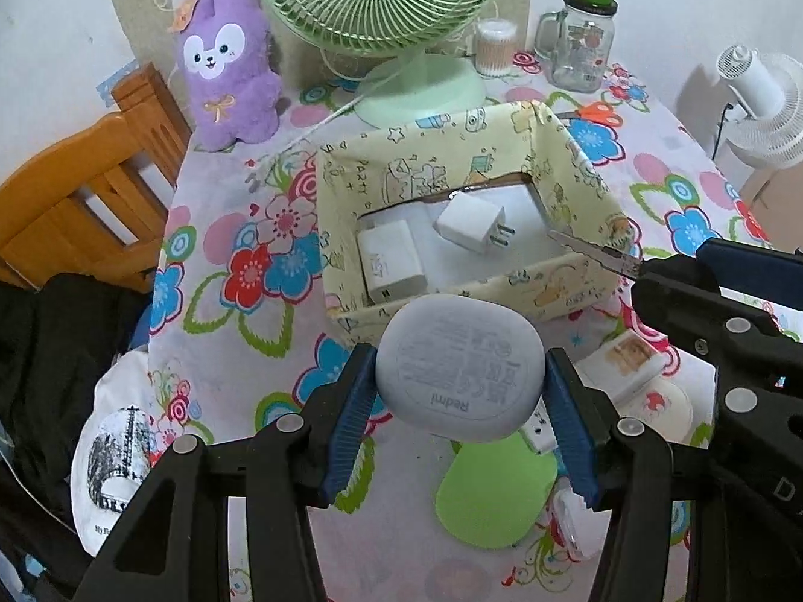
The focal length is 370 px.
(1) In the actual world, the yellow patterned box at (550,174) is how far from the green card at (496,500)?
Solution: about 25.9 cm
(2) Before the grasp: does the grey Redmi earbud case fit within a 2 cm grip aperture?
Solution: nope
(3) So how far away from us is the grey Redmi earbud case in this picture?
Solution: about 10.2 cm
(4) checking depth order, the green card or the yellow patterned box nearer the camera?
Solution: the green card
